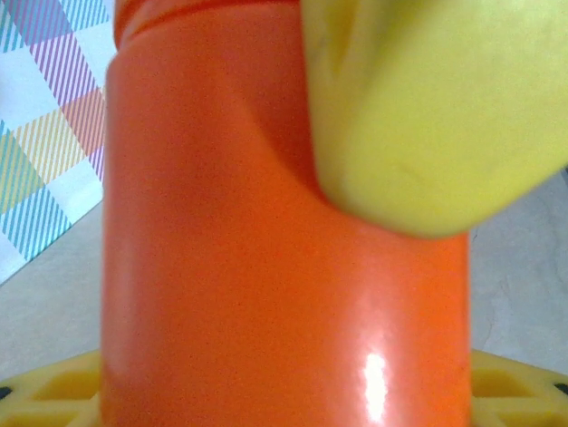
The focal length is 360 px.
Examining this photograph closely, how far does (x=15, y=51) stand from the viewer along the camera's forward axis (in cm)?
48.2

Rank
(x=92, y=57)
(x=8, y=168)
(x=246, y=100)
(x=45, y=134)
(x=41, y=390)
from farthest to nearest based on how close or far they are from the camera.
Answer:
1. (x=92, y=57)
2. (x=45, y=134)
3. (x=8, y=168)
4. (x=41, y=390)
5. (x=246, y=100)

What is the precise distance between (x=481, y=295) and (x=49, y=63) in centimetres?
65.4

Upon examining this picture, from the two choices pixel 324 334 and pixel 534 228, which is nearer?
pixel 324 334

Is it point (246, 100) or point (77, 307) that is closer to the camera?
point (246, 100)

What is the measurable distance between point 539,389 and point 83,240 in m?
0.585

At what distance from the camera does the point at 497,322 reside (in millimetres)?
327

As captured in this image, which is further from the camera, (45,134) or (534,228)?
(45,134)

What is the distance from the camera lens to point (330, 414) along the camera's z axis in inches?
1.65

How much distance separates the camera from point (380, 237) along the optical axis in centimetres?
4.3

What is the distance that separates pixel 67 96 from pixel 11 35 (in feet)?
0.333

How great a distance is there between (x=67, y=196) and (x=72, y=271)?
0.497 feet

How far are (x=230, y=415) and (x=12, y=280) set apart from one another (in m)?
0.575

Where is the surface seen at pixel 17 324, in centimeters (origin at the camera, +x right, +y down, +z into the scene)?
(-31.7, 13.2, 41.2)

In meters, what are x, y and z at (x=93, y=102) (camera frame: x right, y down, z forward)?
(-0.327, -0.190, 0.602)

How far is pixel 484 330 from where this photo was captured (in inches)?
12.70

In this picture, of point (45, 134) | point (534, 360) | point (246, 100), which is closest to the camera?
point (246, 100)

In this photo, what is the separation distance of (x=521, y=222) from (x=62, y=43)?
2.293 feet

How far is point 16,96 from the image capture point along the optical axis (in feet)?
1.592

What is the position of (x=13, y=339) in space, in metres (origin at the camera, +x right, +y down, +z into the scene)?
(-0.308, 0.143, 0.394)

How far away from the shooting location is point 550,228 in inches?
16.22

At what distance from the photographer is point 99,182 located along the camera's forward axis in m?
0.621

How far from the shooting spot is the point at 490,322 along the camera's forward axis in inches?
12.93
